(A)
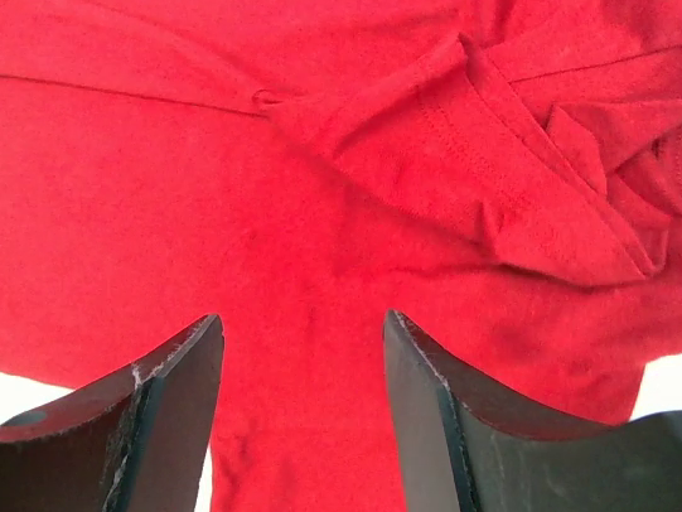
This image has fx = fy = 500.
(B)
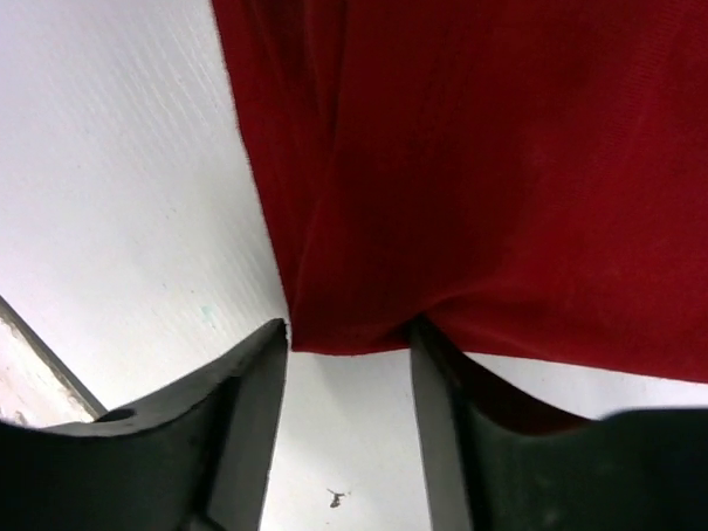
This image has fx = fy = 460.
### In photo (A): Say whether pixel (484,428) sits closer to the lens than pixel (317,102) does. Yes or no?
Yes

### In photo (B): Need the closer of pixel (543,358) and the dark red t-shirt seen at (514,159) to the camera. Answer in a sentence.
The nearer one is the dark red t-shirt seen at (514,159).

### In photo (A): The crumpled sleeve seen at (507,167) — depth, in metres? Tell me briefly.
About 0.228 m.

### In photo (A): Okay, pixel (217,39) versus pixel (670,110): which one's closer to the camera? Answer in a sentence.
Pixel (670,110) is closer to the camera.

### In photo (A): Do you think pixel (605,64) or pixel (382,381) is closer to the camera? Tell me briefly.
Going with pixel (605,64).

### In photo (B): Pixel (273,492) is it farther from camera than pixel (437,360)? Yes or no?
Yes

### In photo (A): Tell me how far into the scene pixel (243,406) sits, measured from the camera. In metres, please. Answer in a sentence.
It's roughly 0.277 m from the lens.

